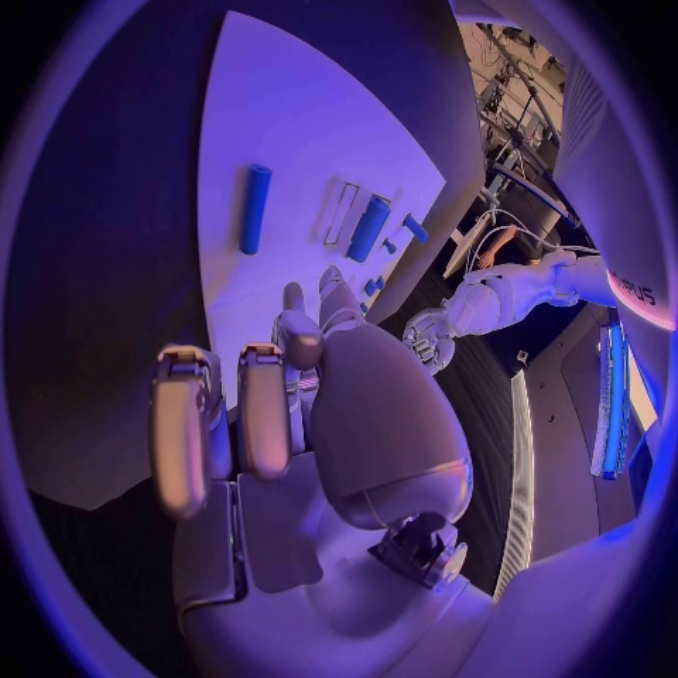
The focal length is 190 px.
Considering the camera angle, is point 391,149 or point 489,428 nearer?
point 391,149

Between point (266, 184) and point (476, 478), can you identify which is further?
point (476, 478)

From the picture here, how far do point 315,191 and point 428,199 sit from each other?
0.826 feet

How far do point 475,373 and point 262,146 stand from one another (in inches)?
87.94

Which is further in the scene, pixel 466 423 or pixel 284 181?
pixel 466 423

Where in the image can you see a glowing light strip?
(616, 403)

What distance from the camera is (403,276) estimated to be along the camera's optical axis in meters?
0.53

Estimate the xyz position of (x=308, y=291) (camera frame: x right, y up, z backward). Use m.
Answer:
(-0.032, 0.047, -0.234)

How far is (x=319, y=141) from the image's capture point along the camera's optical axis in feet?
0.35

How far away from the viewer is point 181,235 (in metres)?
0.09

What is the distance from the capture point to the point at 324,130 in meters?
0.10

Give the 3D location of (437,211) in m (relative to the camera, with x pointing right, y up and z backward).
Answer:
(0.229, 0.228, -0.350)

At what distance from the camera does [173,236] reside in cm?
8.7

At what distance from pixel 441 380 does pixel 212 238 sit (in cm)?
158.0

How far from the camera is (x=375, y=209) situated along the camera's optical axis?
0.17m

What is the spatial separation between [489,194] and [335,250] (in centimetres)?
140.7

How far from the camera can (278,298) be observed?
0.660 ft

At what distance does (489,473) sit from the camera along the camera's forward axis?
113.1 cm
